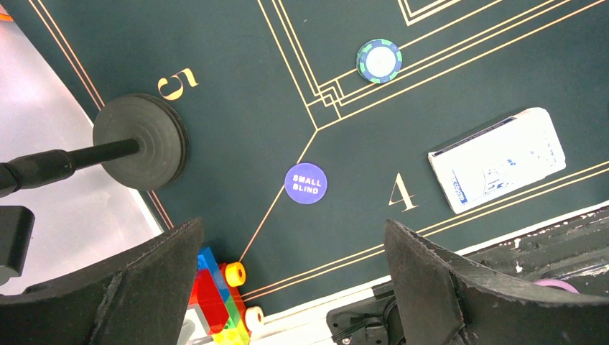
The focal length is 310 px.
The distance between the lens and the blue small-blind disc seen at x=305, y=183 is 35 centimeters.
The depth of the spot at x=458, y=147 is 30 centimeters.
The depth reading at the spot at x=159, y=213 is 38 centimeters.
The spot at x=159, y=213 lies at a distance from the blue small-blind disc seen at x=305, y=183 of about 19 centimeters.
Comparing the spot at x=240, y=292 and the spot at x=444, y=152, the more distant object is the spot at x=240, y=292.
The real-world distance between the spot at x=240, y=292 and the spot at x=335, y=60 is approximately 30 centimeters.
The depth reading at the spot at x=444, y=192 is 32 centimeters.
